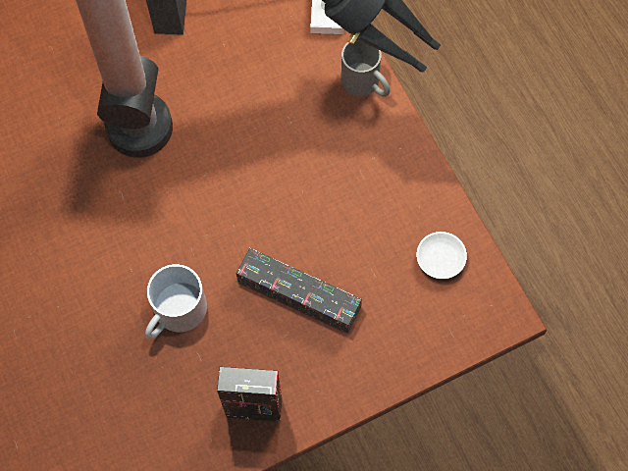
Question: Which one's nearer, point x=558, y=121 or the mug at x=176, y=300?
(A) the mug at x=176, y=300
(B) point x=558, y=121
Answer: A

Question: Tell me how far into the scene point x=153, y=23 sits, measured from the camera.
(A) 1.18 m
(B) 2.09 m
Answer: B

Question: What depth would a depth sensor at the camera report for the box at x=298, y=289?
(A) 0.93 m
(B) 1.90 m
Answer: B

